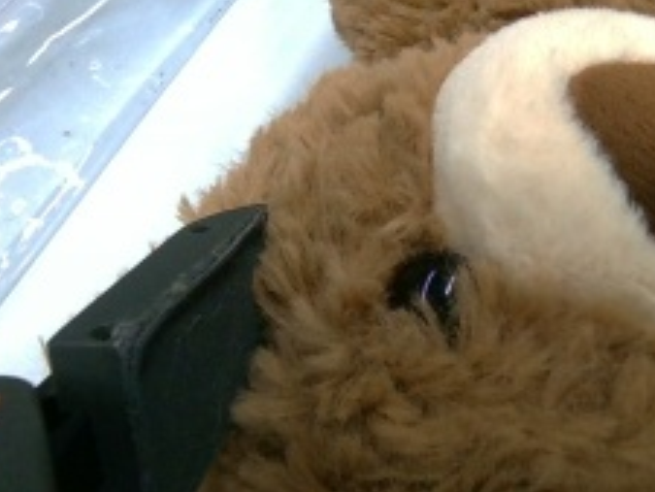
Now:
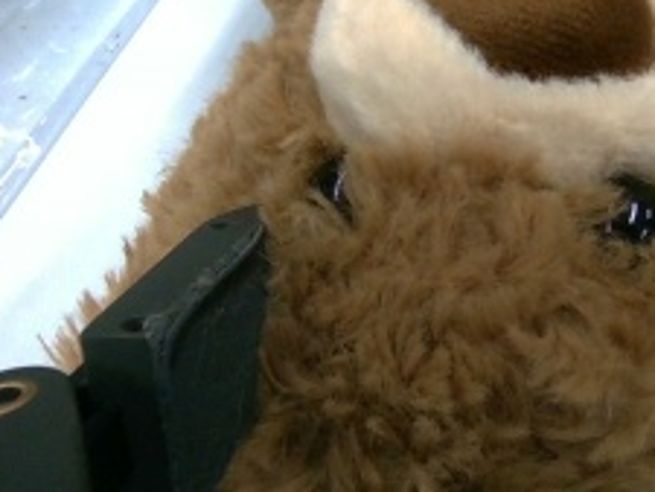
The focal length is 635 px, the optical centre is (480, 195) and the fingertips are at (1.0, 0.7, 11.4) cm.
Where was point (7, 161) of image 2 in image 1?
[48, 194]
